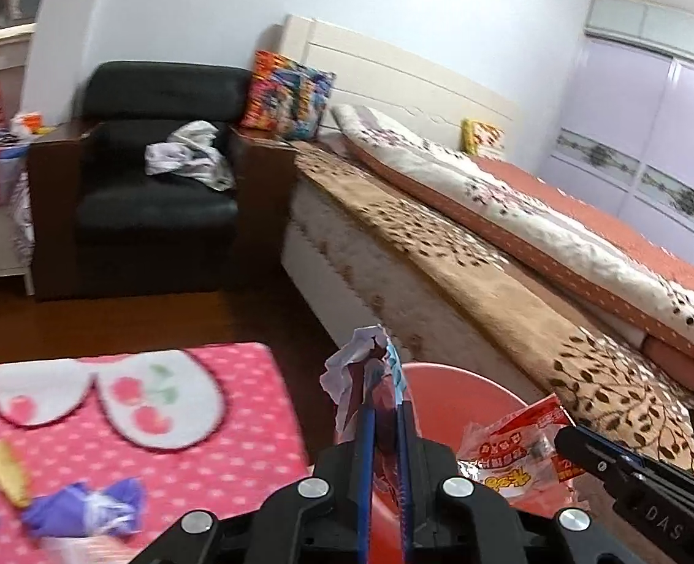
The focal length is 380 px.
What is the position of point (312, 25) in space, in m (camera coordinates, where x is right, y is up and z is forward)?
(-0.190, 1.213, 1.478)

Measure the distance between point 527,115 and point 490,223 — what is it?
215.9cm

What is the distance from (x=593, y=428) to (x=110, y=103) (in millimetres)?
1805

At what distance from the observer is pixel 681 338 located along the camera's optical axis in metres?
0.478

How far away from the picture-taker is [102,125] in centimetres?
112.6

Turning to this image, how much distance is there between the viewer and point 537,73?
2258 mm

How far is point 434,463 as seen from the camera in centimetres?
8.5

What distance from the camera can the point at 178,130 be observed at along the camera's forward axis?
124.0cm

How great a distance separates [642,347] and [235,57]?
1.880 metres

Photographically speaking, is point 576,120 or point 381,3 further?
point 576,120

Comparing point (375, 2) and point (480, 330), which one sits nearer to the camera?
point (480, 330)

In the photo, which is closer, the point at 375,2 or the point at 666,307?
the point at 666,307

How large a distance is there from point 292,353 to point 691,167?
2.749 metres

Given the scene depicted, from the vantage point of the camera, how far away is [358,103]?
1.770 m

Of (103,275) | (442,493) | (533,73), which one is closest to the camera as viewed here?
(442,493)

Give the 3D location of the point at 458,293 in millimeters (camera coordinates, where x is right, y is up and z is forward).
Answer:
(200, -20, 661)

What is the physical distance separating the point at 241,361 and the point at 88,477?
184mm

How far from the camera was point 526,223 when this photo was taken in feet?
2.646

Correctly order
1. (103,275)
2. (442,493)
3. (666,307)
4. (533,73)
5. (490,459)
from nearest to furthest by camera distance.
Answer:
(442,493)
(490,459)
(666,307)
(103,275)
(533,73)

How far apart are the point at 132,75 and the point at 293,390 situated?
1415 mm

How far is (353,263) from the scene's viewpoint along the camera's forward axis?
3.194 feet

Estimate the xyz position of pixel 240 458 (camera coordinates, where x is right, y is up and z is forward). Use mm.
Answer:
(-87, -135, 264)

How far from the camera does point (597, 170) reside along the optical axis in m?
2.366
